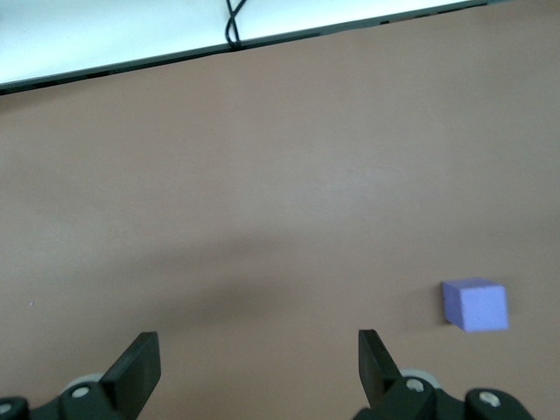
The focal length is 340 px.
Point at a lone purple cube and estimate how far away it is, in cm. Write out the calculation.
Position in the image: (475, 305)
Edges: (443, 308), (506, 302)
Size in pixels = √((506 − 443)² + (308 − 302)²) = 63 px
Actual size ≈ 8.4 cm
Depth = focal length × actual size ÷ size in pixels = 340 × 8.4 ÷ 63 = 45.3 cm
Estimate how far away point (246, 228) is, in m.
0.522
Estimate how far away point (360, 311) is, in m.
0.516
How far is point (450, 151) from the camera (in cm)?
51.6
